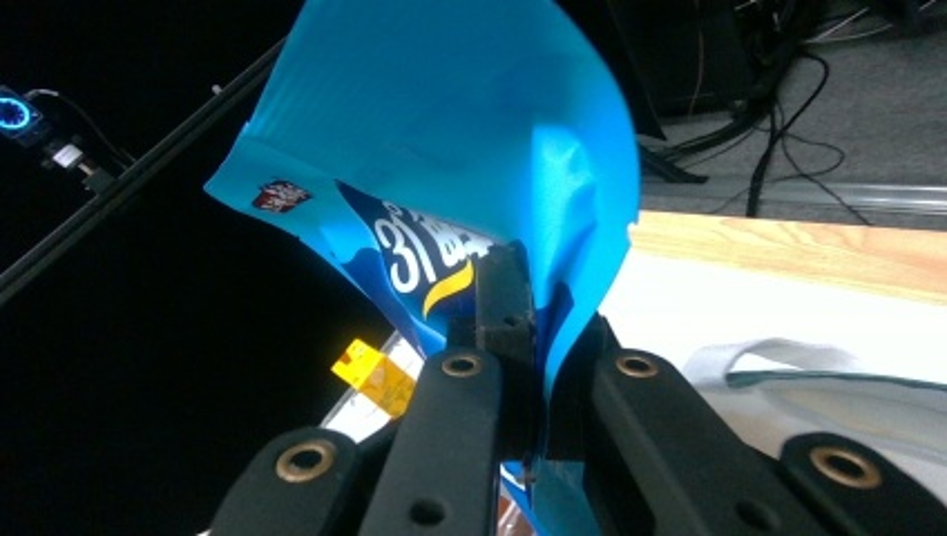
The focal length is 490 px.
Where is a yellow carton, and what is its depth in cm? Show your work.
Location: (374, 374)
Edge pixels: (362, 397), (392, 357)
Apparent size = sqrt((392 - 362)^2 + (397 - 357)^2) = 50 px
Physical size: about 4.4 cm
Depth = focal length * physical size / apparent size = 490 * 4.4 / 50 = 43.1 cm
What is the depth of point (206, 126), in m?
1.057
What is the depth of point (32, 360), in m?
0.991
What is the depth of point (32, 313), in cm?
97.3
